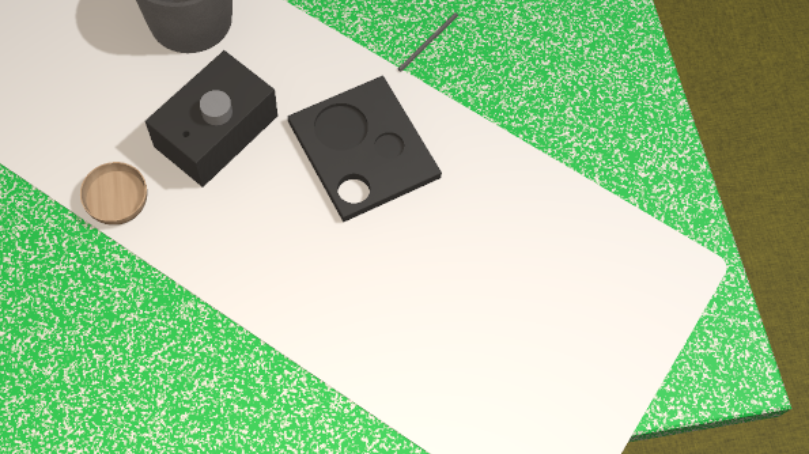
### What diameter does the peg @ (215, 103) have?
0.023 meters

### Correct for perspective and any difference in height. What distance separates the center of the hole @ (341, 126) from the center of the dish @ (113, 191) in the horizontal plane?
0.183 meters

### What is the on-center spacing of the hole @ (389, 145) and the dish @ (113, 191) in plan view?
0.215 meters

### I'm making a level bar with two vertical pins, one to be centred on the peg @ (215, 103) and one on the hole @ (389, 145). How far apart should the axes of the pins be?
0.132 meters

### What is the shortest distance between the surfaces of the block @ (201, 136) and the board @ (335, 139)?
0.010 meters

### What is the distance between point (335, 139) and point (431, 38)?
0.126 meters

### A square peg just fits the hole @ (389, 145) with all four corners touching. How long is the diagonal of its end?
0.024 meters

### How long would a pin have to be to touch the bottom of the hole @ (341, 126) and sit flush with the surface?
0.005 meters

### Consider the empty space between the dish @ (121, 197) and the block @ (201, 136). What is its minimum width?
0.026 meters

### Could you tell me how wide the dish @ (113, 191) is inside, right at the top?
0.048 meters

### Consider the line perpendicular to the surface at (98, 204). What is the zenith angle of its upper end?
0°

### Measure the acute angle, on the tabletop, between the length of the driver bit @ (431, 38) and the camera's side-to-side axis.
50°

